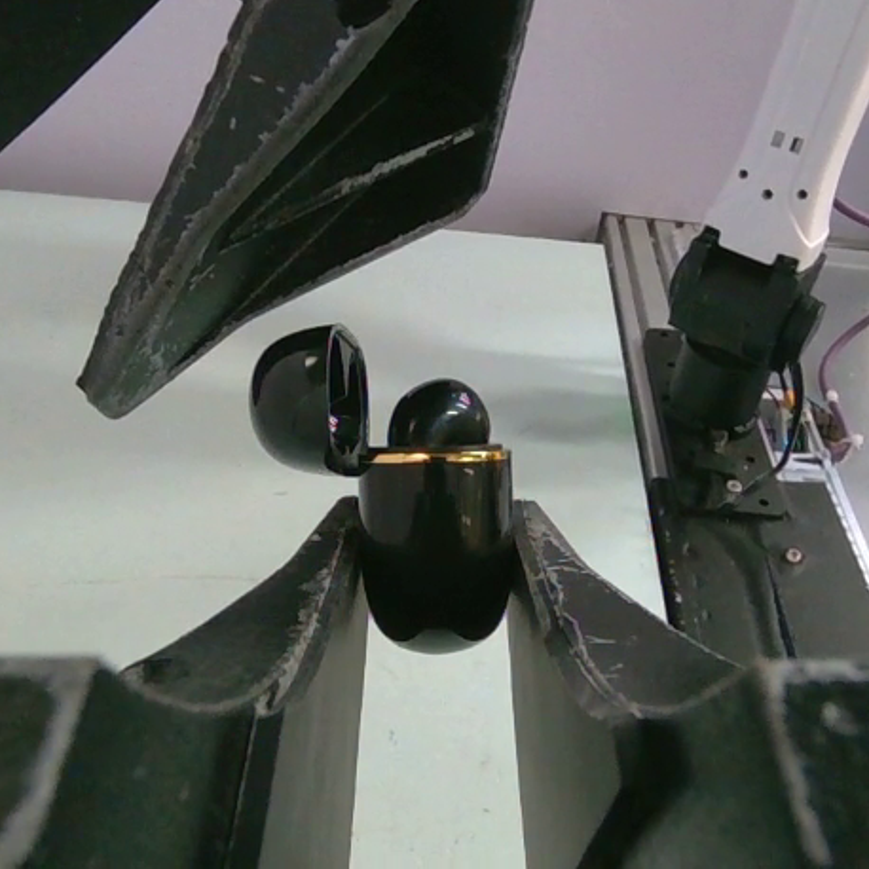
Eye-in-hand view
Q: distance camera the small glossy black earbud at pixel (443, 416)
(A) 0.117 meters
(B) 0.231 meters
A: A
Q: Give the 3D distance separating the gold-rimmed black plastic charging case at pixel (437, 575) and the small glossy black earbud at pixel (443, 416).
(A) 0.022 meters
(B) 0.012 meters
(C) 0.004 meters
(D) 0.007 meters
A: A
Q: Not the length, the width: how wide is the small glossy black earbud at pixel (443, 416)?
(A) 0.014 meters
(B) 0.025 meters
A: A
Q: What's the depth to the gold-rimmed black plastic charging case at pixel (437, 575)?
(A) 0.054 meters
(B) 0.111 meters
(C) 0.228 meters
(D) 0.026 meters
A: B
